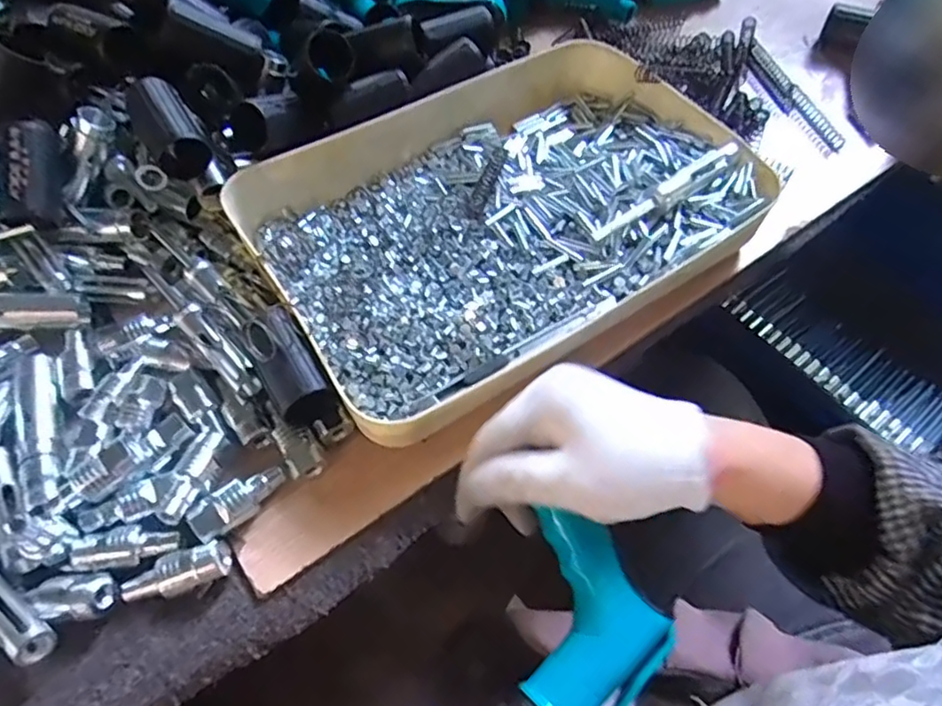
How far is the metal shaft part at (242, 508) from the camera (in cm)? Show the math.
Endpoints: (191, 530), (284, 472)
Physical size ≈ 5.9 cm
Apparent size = √((284 - 191)² + (530 - 472)²) = 110 px
Focal length ≈ 620 px
Depth = focal length × physical size / apparent size = 620 × 5.9 / 110 = 33.3 cm
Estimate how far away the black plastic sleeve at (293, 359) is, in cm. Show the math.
Endpoints: (257, 314), (316, 421)
Physical size ≈ 6.9 cm
Apparent size = √((316 - 257)² + (421 - 314)²) = 122 px
Depth = focal length × physical size / apparent size = 620 × 6.9 / 122 = 35.1 cm
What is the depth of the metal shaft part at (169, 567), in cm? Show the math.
Endpoints: (120, 594), (232, 552)
Physical size ≈ 6.1 cm
Apparent size = √((232 - 120)² + (594 - 552)²) = 120 px
Depth = focal length × physical size / apparent size = 620 × 6.1 / 120 = 31.5 cm
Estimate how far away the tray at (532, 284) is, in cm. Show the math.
Endpoints: (328, 376), (736, 133)
Physical size ≈ 32.8 cm
Apparent size = √((736 - 328)² + (376 - 133)²) = 475 px
Depth = focal length × physical size / apparent size = 620 × 32.8 / 475 = 42.8 cm
